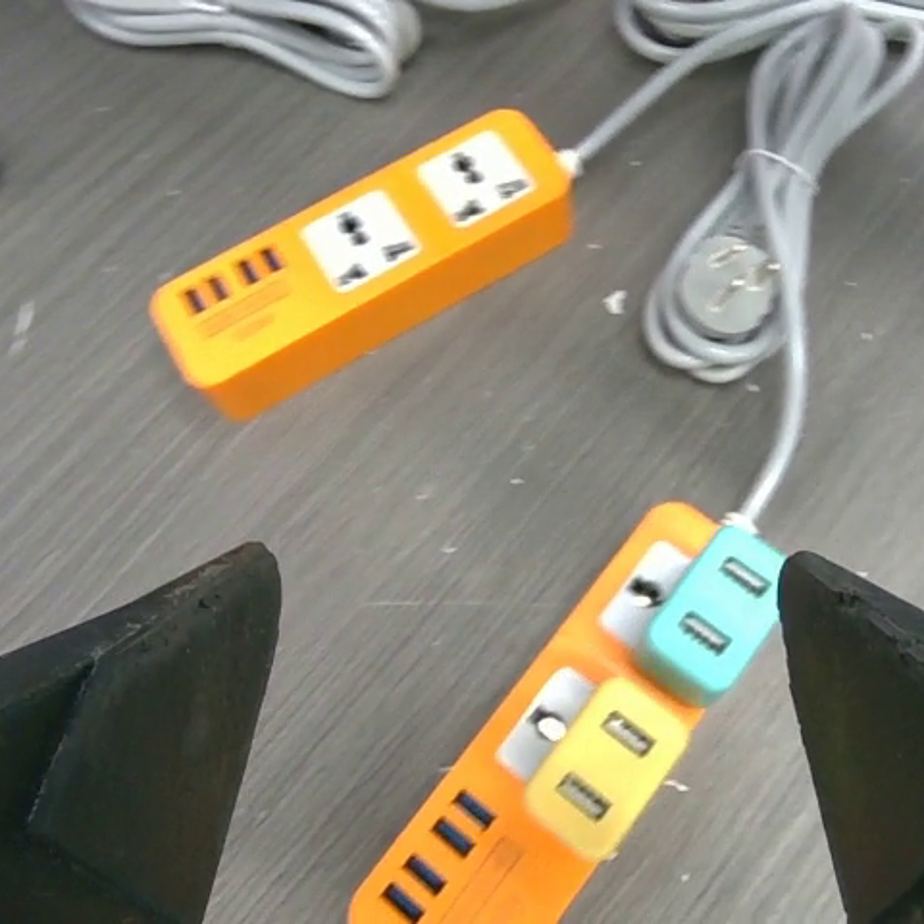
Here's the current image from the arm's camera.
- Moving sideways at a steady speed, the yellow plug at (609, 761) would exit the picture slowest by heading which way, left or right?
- left
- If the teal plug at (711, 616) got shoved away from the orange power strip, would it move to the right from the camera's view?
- yes
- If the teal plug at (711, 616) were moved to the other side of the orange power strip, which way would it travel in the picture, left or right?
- left
